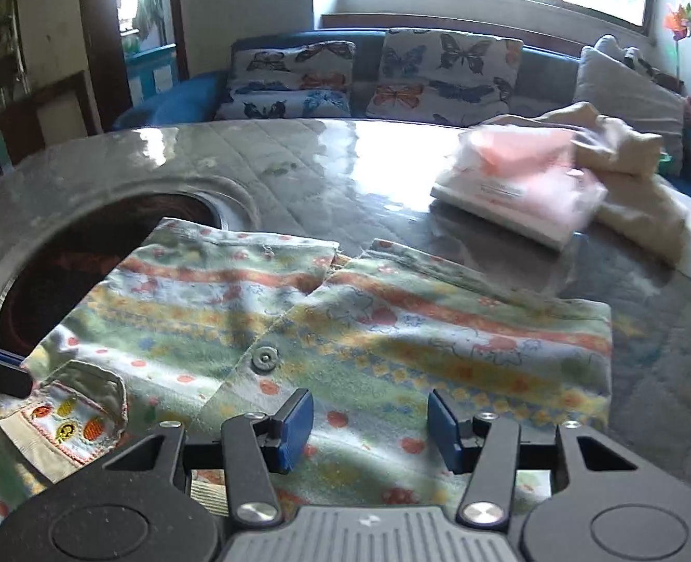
Does the camera see the doorway near x=141, y=15 at a greater distance than the round grey table near x=292, y=154?
Answer:
yes
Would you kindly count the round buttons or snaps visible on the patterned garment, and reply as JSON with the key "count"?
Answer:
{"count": 1}
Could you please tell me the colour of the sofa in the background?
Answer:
Blue
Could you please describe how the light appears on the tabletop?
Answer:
Bright, with glare reflections
Report the depth value at the blue sofa near x=188, y=98. Tell me briefly.
Answer:
Roughly 144.9 centimeters from the viewpoint.
